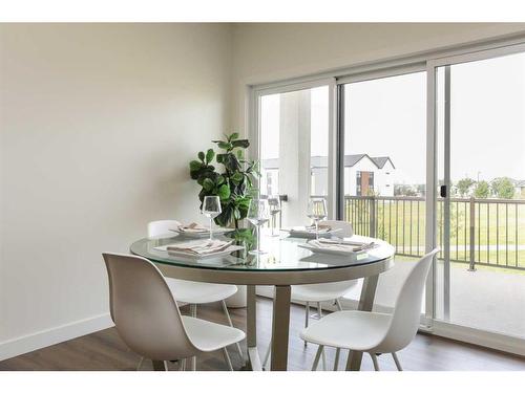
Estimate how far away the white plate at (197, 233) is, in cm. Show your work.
Endpoints: (169, 229), (232, 231)
True size ≈ 36.7 cm
Size in pixels = √((232 - 169)² + (231 - 229)²) = 63 px
Focal length ≈ 430 px
Depth = focal length × true size / size in pixels = 430 × 36.7 / 63 = 250.5 cm
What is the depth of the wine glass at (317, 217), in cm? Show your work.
Endpoints: (317, 197), (317, 239)
True size ≈ 22.7 cm
Size in pixels = 239 - 197 = 42 px
Depth = focal length × true size / size in pixels = 430 × 22.7 / 42 = 232.4 cm
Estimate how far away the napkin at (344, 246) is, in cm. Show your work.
Endpoints: (305, 244), (372, 248)
True size ≈ 32.7 cm
Size in pixels = √((372 - 305)² + (248 - 244)²) = 67 px
Depth = focal length × true size / size in pixels = 430 × 32.7 / 67 = 209.9 cm
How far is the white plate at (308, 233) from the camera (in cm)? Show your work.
Endpoints: (281, 231), (342, 230)
True size ≈ 35.3 cm
Size in pixels = √((342 - 281)² + (231 - 230)²) = 61 px
Depth = focal length × true size / size in pixels = 430 × 35.3 / 61 = 248.8 cm
